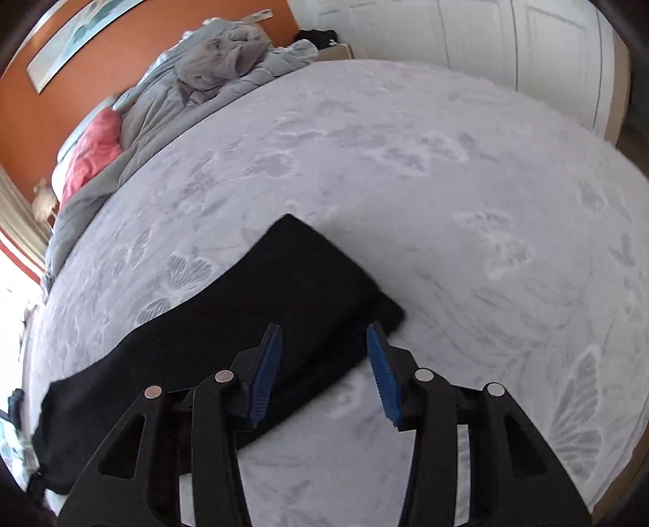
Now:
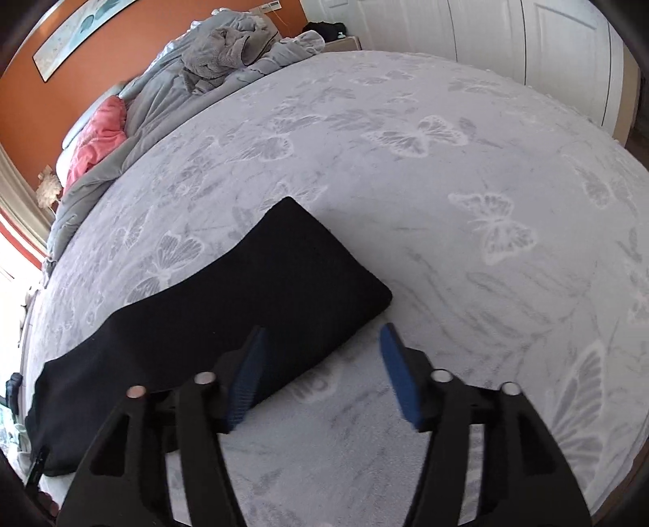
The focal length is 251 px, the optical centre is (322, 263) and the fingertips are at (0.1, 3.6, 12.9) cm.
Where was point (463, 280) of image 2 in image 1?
[469, 296]
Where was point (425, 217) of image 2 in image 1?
[431, 236]
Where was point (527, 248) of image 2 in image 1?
[526, 262]
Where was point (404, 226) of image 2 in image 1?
[412, 246]
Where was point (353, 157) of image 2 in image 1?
[359, 176]
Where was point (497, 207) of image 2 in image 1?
[498, 224]
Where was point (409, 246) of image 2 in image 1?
[418, 266]
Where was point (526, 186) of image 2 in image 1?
[525, 201]
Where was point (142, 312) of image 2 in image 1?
[152, 330]
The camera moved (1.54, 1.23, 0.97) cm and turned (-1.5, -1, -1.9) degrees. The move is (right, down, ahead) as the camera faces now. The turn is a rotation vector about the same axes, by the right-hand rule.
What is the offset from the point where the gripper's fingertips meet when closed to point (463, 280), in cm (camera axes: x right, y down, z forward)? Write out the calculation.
Match in image 1: (469, 296)
Lens distortion: too large to triangulate
Depth ≈ 14.8 cm
Right of the camera ≈ 9.4 cm
Down from the camera ≈ 1.2 cm
From the fingertips = (right, down, depth) − fingertips = (9.4, 1.2, 14.8) − (0.1, 3.6, 12.9) = (9.3, -2.4, 1.9) cm
Is that point where the fingertips would close? no
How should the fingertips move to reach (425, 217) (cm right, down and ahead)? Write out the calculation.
Match in image 1: (431, 236)
Lens distortion: too large to triangulate
Depth ≈ 18.6 cm
Right of the camera ≈ 8.2 cm
Down from the camera ≈ -3.7 cm
From the fingertips = (right, down, depth) − fingertips = (8.2, -3.7, 18.6) − (0.1, 3.6, 12.9) = (8.1, -7.3, 5.7) cm
Is that point where the fingertips would close? no
